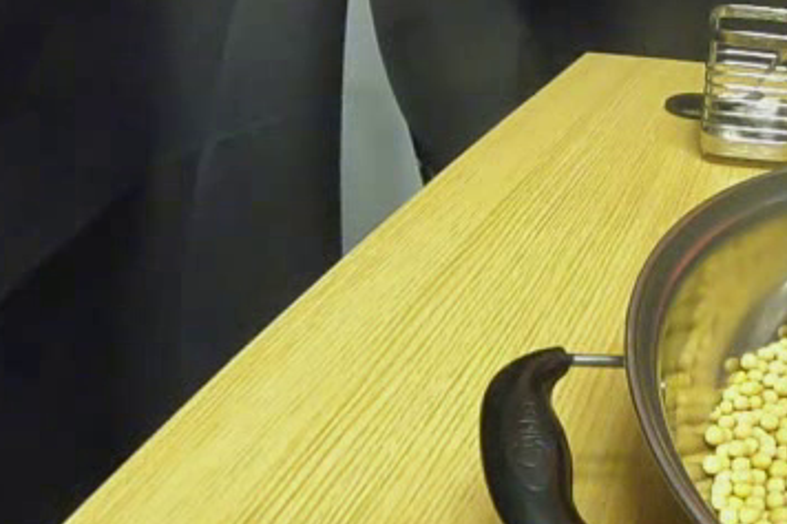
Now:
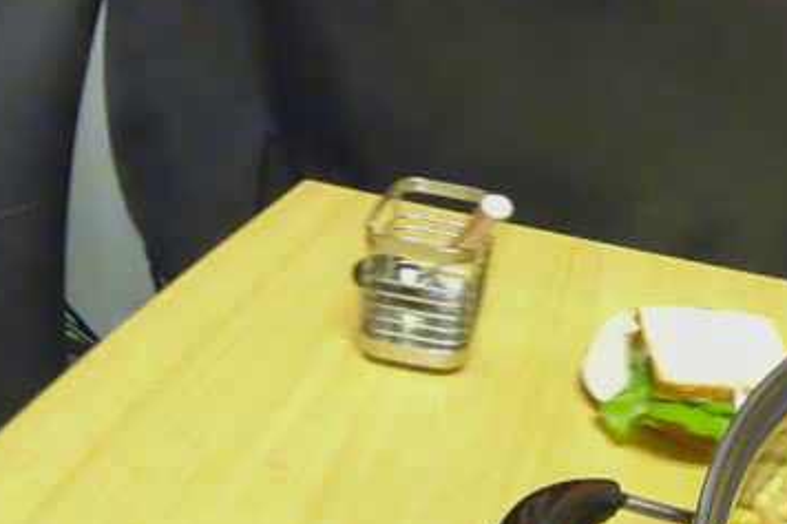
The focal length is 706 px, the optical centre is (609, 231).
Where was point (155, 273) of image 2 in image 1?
[429, 164]
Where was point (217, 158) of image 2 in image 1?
[480, 56]
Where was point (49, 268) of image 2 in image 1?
[323, 168]
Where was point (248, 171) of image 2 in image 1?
[510, 68]
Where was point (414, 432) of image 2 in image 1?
hidden
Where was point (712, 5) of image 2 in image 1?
out of view
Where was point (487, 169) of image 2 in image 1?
hidden
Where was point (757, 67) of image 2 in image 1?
out of view
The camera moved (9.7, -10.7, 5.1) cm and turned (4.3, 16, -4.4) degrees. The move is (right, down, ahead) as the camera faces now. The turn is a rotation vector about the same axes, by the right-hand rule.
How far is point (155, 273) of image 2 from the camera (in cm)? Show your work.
In image 1: (429, 164)
Lens distortion: too large to triangulate
Estimated depth ~ 74.7 cm
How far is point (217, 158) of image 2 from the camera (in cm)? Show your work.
In image 1: (480, 56)
Lens distortion: too large to triangulate
Estimated depth ~ 74.6 cm
